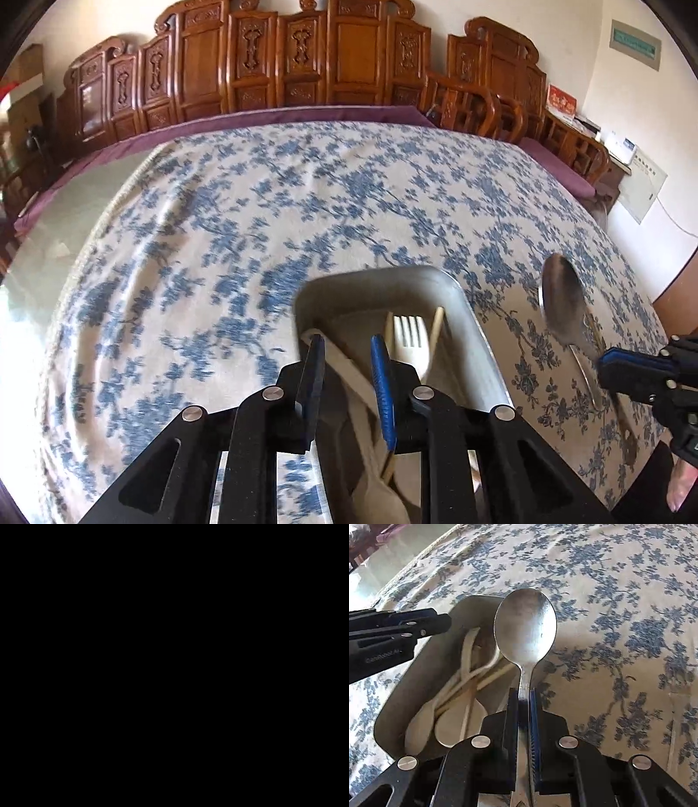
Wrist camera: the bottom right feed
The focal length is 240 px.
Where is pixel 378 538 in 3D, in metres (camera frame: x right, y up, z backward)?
(-1.052, 0.878, -1.265)

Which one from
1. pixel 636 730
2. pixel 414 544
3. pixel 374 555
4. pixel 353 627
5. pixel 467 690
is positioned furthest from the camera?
pixel 374 555

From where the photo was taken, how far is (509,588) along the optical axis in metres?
0.36

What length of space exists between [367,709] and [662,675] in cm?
38.2

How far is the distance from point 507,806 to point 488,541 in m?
0.52

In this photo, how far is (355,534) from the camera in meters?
1.26

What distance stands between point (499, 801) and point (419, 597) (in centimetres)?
37.8

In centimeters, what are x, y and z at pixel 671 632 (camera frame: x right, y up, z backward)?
(18.7, 3.7, -25.3)

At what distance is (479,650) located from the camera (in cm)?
28.4

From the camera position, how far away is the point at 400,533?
29.92 inches

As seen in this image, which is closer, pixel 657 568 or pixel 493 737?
pixel 493 737

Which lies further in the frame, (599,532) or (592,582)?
(599,532)

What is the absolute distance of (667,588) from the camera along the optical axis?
292 millimetres

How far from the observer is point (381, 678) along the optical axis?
30.2cm

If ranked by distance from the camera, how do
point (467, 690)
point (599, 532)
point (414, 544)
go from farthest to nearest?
point (414, 544)
point (599, 532)
point (467, 690)

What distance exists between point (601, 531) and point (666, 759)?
445mm

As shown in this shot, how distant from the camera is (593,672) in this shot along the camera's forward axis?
0.25m

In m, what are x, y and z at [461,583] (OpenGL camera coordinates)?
(-0.114, 0.147, -0.402)

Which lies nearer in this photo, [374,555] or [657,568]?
[657,568]

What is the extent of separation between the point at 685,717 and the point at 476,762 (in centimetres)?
21.8

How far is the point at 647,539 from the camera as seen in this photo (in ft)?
1.24

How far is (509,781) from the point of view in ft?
0.23

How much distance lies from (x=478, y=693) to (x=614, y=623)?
187mm
